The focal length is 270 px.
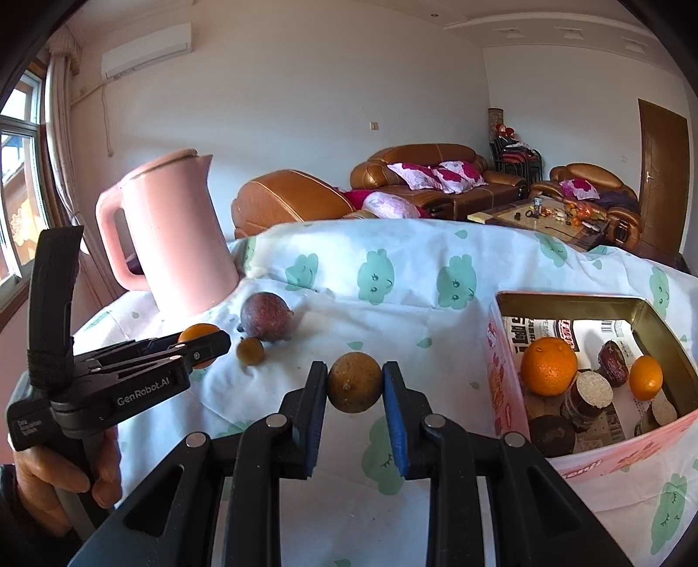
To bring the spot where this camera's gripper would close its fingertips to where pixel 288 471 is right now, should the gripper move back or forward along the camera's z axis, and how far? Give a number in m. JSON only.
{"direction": "back", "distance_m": 0.069}

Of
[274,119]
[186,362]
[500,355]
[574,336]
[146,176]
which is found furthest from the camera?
[274,119]

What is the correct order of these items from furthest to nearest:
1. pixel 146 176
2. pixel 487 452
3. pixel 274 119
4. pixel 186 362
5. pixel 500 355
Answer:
1. pixel 274 119
2. pixel 146 176
3. pixel 500 355
4. pixel 186 362
5. pixel 487 452

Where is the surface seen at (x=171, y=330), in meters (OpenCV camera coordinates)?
(-0.240, 0.040, 0.296)

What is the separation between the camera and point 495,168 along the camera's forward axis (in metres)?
3.335

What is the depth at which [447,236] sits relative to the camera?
0.904 feet

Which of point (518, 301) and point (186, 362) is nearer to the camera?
point (186, 362)

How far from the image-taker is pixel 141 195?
231 mm

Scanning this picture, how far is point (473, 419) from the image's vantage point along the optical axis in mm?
156

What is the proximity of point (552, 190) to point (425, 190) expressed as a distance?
187.5 centimetres

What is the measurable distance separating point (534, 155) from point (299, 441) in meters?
4.418

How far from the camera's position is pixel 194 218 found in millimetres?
286

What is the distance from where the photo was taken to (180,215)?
0.270 meters

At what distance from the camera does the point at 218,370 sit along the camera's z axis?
0.226 meters

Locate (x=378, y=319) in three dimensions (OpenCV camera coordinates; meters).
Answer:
(0.027, 0.019, 0.263)

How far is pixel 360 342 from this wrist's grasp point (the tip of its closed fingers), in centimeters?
11.2

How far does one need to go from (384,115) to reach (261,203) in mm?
2050

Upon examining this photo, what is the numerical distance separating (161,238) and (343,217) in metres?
0.923

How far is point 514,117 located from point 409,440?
15.933 feet

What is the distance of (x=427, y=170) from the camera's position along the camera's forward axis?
225.3cm

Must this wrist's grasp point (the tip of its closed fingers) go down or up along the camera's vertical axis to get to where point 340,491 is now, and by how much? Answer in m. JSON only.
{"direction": "down", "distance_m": 0.076}

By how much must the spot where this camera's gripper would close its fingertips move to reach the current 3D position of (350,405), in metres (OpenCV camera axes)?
(-0.002, 0.007, -0.024)

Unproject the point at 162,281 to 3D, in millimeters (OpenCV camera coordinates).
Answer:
(-254, -26, 295)

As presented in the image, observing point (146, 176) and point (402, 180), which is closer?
point (146, 176)

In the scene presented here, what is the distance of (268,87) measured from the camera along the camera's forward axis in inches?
66.96

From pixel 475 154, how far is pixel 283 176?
120.06 inches
